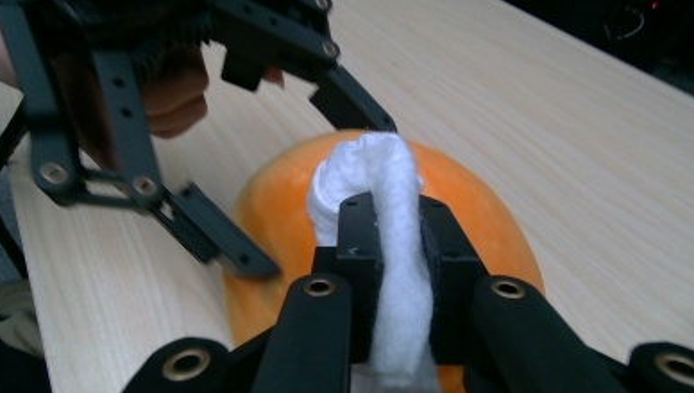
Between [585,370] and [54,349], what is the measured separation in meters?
0.240

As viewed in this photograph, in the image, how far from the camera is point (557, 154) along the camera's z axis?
333 mm

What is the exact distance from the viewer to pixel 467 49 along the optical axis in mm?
448

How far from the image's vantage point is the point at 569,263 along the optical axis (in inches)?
10.15

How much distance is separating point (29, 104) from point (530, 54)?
1.567 ft

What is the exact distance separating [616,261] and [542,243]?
1.97 inches

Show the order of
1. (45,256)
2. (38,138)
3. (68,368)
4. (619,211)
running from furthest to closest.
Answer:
(619,211)
(45,256)
(68,368)
(38,138)

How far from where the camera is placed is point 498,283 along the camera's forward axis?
0.068 meters

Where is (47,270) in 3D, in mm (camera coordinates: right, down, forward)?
(-174, 43, 227)

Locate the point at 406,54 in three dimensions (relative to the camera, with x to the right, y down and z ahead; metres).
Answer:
(0.067, -0.157, 0.429)

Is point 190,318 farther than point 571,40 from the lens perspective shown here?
No

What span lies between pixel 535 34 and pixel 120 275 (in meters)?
0.521

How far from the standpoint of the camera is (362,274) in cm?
7.2

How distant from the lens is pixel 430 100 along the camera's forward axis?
1.222 feet

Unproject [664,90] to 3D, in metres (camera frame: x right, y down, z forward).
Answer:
(0.352, -0.118, 0.422)

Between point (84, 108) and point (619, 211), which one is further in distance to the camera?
point (619, 211)

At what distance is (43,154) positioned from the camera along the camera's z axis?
4.51 inches

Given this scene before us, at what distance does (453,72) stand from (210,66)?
24.9 centimetres

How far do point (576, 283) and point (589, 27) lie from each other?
146.7 cm

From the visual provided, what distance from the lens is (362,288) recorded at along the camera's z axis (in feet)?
0.239

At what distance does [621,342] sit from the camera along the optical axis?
22.3 cm

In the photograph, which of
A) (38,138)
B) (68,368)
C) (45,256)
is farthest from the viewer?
(45,256)

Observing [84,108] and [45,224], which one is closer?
[84,108]
